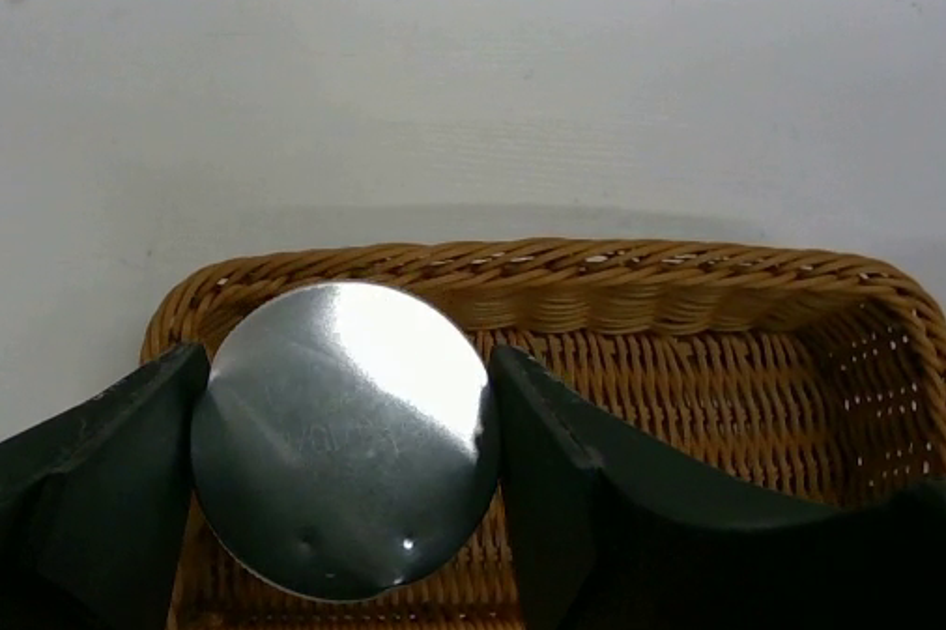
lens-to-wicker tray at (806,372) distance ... 31 centimeters
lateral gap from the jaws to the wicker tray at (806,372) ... right 19 centimeters
